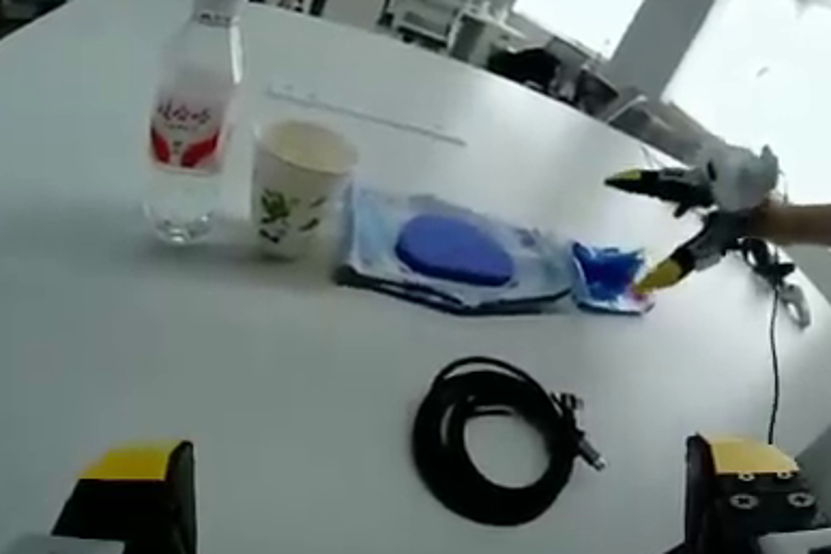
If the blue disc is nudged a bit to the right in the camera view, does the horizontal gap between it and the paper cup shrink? no
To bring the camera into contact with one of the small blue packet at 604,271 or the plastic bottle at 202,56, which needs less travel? the plastic bottle
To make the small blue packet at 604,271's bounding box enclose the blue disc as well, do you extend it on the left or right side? left
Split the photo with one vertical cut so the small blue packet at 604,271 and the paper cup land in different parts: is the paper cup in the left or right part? left
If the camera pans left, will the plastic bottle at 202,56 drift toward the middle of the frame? yes
